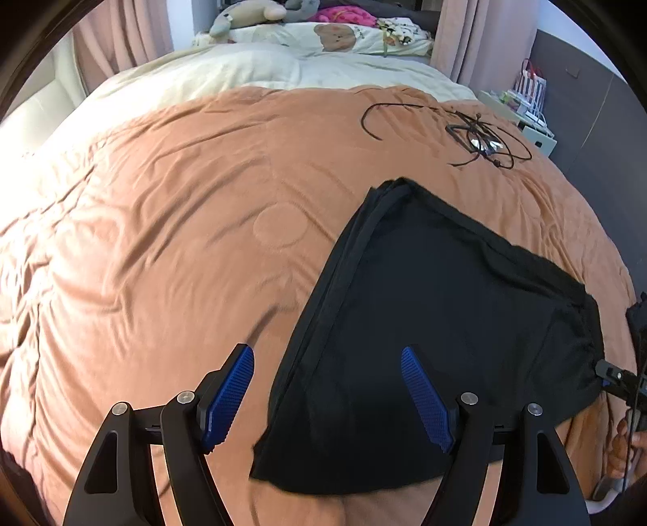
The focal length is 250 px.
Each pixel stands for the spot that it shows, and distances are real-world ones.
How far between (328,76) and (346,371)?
2.435ft

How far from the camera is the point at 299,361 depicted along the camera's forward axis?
18.2 cm

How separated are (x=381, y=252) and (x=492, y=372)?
0.151m

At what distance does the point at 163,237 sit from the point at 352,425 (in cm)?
25.8

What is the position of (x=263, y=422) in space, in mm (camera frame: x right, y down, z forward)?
(-45, 106, 157)

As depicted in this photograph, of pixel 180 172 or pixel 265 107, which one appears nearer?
pixel 180 172

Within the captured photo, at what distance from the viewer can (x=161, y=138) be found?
336 millimetres

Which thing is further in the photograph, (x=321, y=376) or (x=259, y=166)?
(x=259, y=166)

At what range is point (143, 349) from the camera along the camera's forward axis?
0.581ft

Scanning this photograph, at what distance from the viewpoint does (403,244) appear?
0.754 feet

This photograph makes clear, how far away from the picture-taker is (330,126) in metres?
0.345

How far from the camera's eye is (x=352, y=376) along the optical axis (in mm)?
171

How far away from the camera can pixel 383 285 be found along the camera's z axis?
0.210 metres

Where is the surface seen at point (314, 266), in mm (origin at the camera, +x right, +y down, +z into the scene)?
(-9, -12, 225)

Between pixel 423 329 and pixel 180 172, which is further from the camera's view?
pixel 180 172

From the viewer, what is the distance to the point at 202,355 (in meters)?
0.181

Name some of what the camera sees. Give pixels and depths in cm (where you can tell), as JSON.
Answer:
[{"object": "nightstand", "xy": [541, 141]}, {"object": "orange blanket", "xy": [169, 250], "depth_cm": 22.5}]

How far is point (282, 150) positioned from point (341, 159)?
0.081 meters
